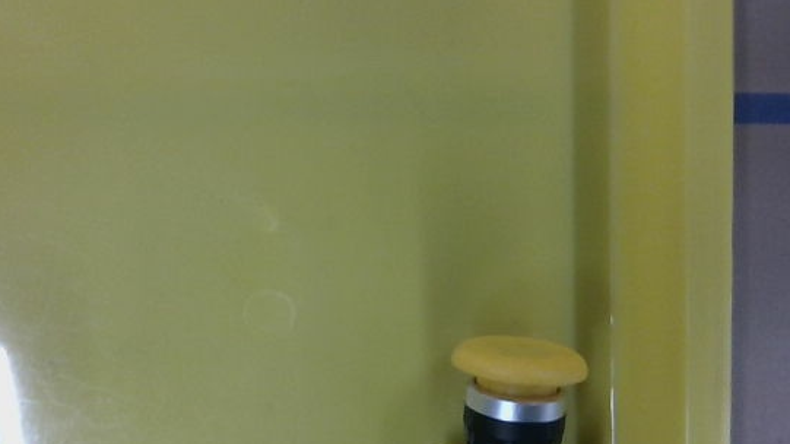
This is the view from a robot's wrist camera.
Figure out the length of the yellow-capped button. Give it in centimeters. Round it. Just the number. 4
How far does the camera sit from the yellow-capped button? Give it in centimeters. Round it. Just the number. 19
